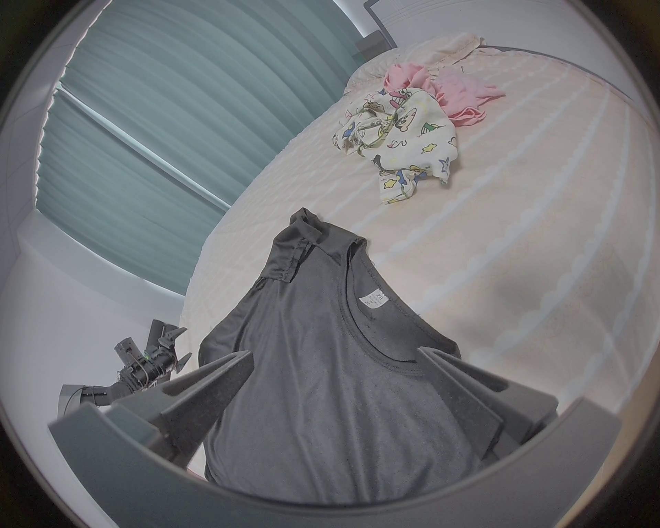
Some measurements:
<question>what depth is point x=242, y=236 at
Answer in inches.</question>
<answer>Roughly 25.3 inches.</answer>
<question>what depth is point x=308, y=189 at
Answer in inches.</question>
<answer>Roughly 17.7 inches.</answer>
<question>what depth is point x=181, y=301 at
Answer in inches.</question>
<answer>Roughly 78.0 inches.</answer>
